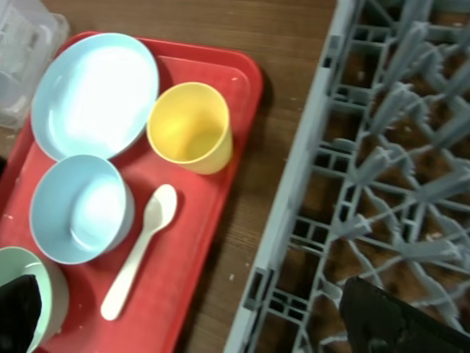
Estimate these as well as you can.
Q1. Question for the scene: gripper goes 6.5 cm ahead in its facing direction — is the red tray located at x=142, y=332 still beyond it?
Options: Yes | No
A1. Yes

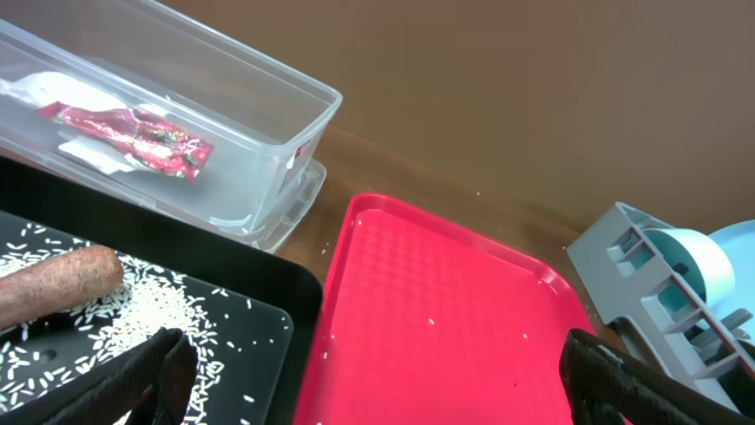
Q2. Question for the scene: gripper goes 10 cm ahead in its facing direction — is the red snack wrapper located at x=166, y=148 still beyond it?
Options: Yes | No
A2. Yes

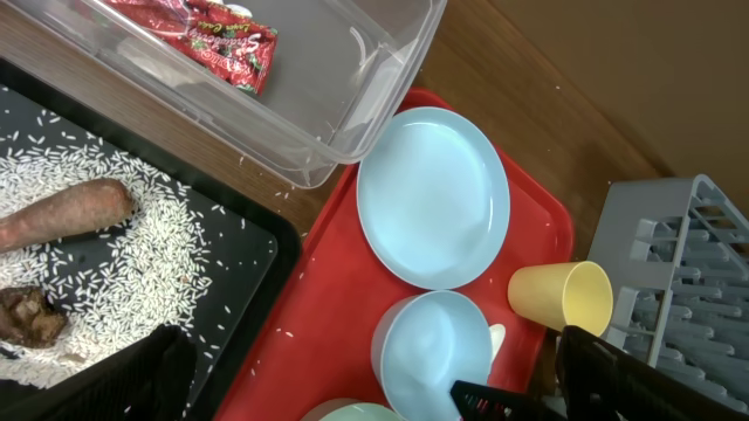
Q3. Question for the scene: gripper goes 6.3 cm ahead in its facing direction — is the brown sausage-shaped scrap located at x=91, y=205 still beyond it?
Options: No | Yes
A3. Yes

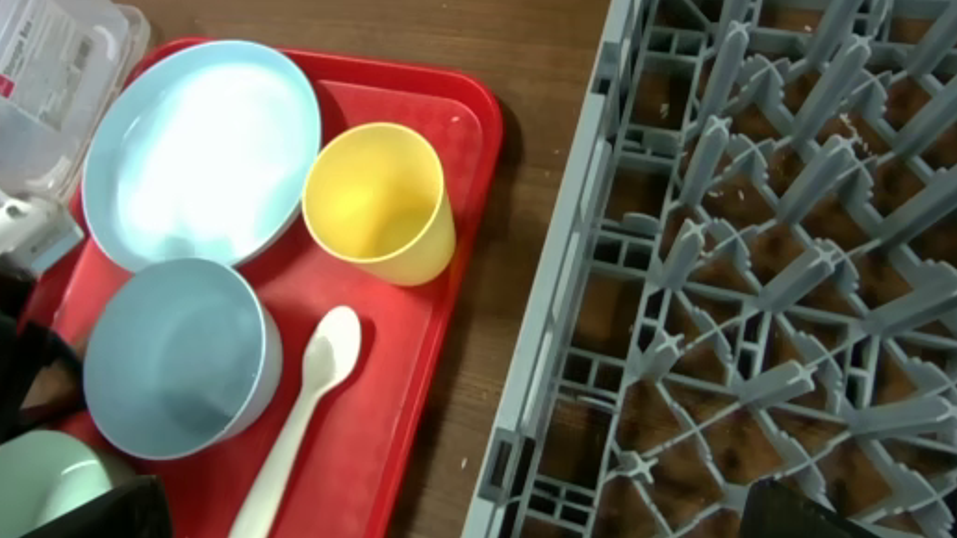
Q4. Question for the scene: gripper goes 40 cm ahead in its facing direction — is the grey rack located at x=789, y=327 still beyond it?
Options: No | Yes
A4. No

